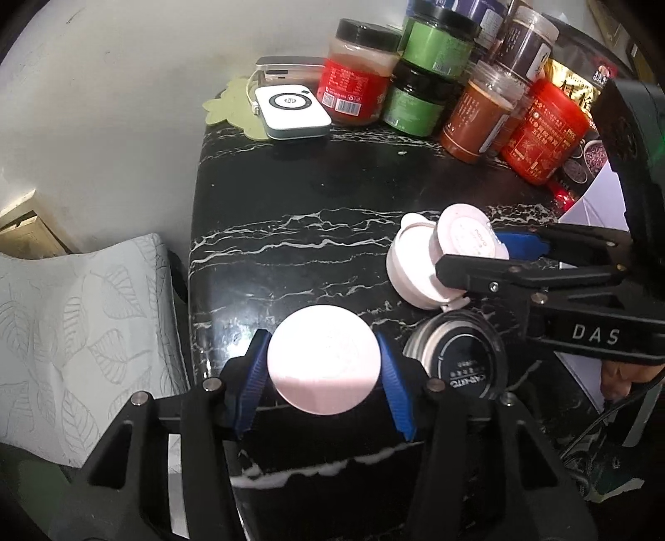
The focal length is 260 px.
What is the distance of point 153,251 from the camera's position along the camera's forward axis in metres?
0.460

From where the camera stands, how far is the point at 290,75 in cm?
23.4

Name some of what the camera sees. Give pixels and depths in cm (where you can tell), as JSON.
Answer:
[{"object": "white charger puck", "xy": [292, 109], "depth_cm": 21.0}, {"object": "black marble table", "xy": [315, 194], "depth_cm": 19.0}, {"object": "round black-and-silver tin", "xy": [457, 359], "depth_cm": 11.4}, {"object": "case", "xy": [413, 261], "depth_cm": 14.1}, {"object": "round pink-white container", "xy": [323, 365], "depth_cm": 10.1}, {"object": "leaf-patterned cushion", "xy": [80, 333]}]

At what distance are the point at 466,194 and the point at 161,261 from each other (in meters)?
0.559

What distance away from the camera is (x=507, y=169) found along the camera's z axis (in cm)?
28.7

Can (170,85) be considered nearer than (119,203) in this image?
Yes

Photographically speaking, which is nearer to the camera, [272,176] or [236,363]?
[236,363]

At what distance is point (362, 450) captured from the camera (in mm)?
115

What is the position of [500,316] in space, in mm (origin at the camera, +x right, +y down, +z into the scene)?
(141, 39, 169)

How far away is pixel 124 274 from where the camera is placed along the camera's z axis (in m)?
0.414

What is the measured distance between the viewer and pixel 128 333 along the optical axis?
14.42 inches

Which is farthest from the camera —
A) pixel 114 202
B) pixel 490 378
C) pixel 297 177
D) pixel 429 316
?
pixel 114 202

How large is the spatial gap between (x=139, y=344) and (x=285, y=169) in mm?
416

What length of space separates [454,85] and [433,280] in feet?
0.745

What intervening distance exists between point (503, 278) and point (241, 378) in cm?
12.3

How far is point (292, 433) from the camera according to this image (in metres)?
0.115

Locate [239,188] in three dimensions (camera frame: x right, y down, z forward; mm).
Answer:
(-66, -61, 182)

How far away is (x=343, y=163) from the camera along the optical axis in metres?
0.213
